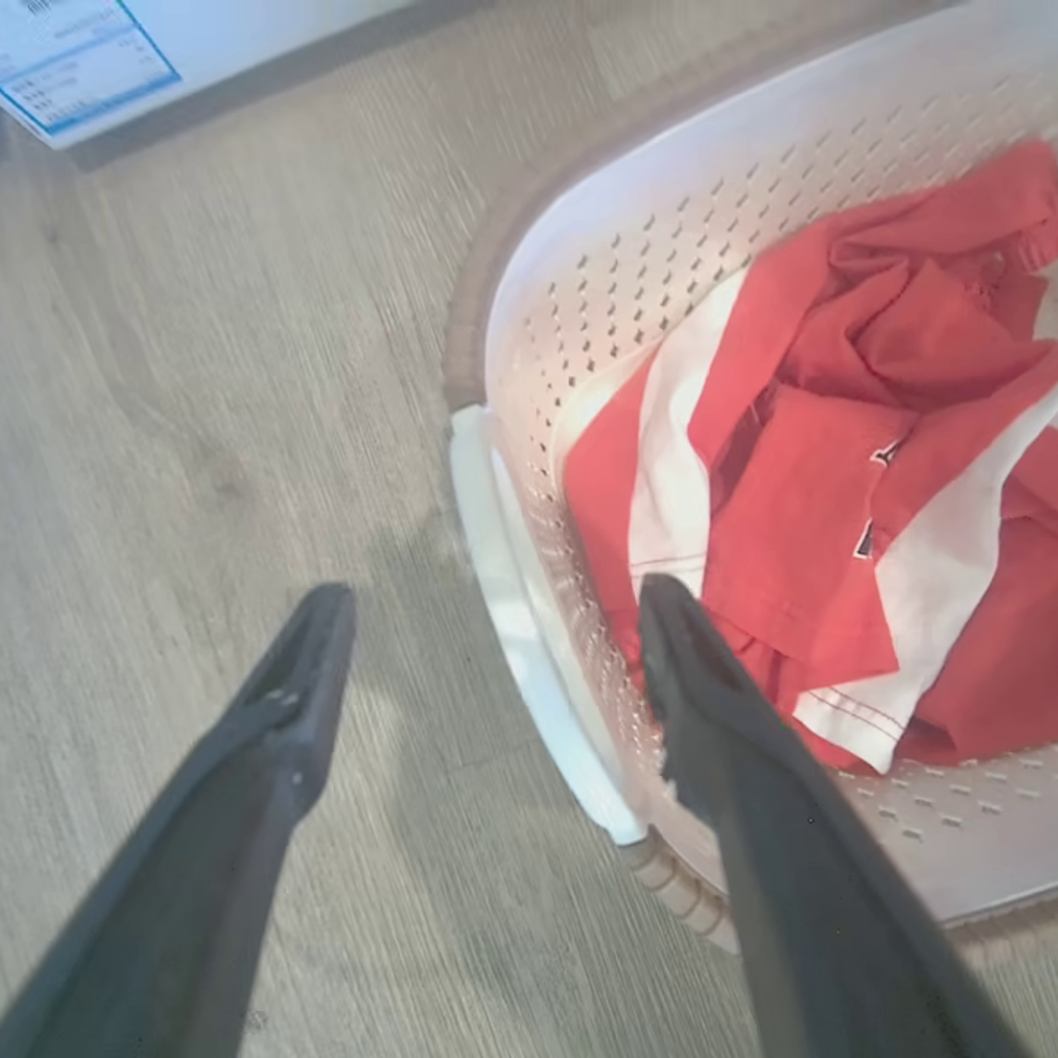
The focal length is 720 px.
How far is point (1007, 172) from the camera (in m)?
0.264
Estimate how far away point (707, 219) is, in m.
0.258
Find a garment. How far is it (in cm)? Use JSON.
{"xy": [891, 475], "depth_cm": 24.6}
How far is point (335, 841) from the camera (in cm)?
33.4
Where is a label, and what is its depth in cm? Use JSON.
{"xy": [68, 56], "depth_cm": 28.2}
